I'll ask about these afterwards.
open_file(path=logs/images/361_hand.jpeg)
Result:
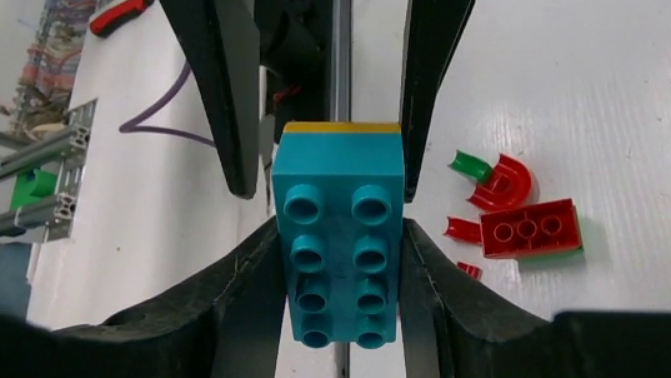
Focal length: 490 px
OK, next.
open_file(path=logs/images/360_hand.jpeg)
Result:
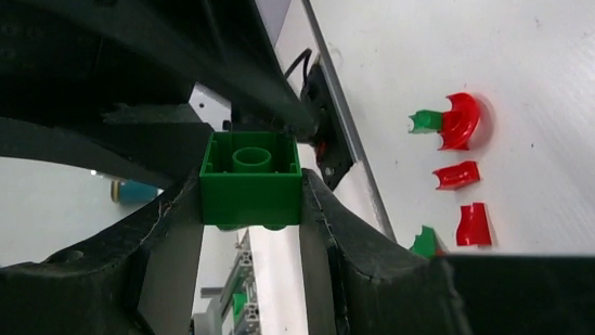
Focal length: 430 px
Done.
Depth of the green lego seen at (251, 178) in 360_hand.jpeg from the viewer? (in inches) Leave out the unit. 5.1
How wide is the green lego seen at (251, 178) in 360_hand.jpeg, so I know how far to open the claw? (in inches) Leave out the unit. 1.2
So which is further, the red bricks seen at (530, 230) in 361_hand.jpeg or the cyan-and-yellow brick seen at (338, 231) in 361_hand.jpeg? red bricks
